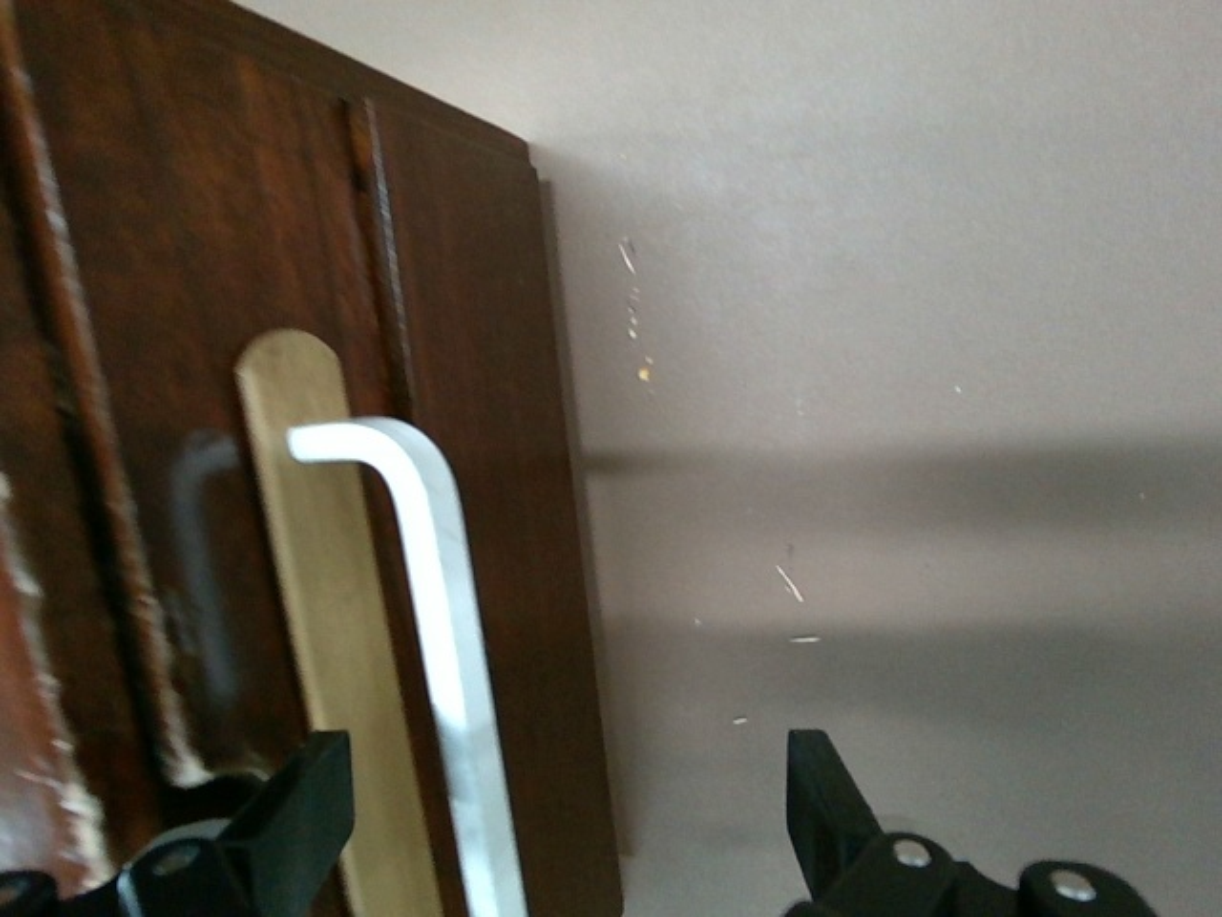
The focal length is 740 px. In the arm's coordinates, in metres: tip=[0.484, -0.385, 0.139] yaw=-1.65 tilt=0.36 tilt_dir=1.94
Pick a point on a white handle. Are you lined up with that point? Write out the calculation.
White handle: pixel (449, 652)
Spot straight below the gripper: (708, 536)
Gap right in the picture ≈ -0.023 m
Gap up in the picture ≈ 0.024 m, after correcting for the viewing angle (in raw pixels, the point is below the landing spot)
Picture right, in the arm's axes = (cos(yaw), sin(yaw)) = (cos(-1.65), sin(-1.65)) = (-0.079, -0.997)
Picture up, in the arm's axes = (-sin(yaw), cos(yaw)) = (0.997, -0.079)
Move = gap right · picture right + gap up · picture up = -0.023 · (-0.079, -0.997) + 0.024 · (0.997, -0.079) = (0.026, 0.021) m
New position = tip + move = (0.484, -0.385) + (0.026, 0.021) = (0.510, -0.364) m
Length of the move = √(0.026² + 0.021²) = 0.033 m
Lined up (within 0.02 m)? 0.033 ≥ 0.02, so no
